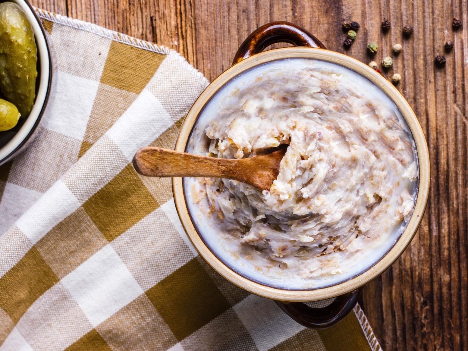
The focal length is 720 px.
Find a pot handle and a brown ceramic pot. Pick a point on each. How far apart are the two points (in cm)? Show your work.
Pot handle: at (275, 37), depth ~ 34.2 cm
Brown ceramic pot: at (352, 284), depth ~ 32.8 cm
Difference in the image plane ~ 12.1 cm
Depth difference = 34.2 - 32.8 = 1.4 cm
Total distance = sqrt(difference in the image plane**2 + depth difference**2) = sqrt(12.1**2 + 1.4**2) = 12.2 cm
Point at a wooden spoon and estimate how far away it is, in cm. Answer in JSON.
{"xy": [210, 166], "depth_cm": 31.7}
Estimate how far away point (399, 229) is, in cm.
33.3
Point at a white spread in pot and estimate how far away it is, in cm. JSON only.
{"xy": [313, 176], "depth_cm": 34.2}
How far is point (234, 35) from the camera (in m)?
0.403
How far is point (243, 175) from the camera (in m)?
0.331
